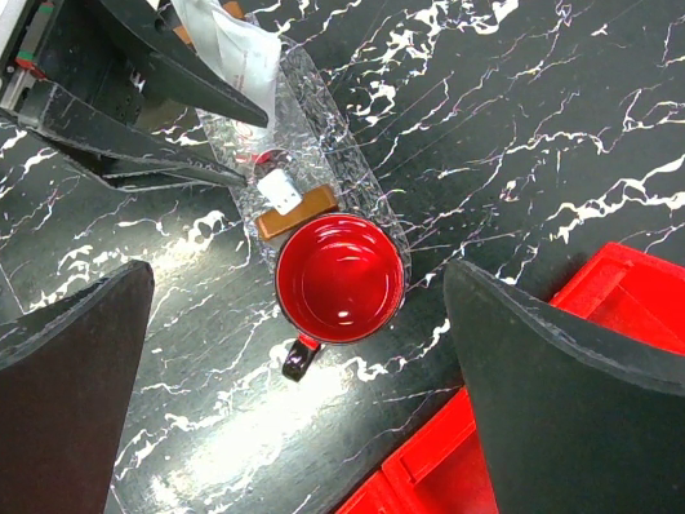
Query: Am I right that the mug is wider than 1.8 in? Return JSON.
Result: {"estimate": true}
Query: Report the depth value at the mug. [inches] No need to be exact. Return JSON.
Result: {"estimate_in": 15}
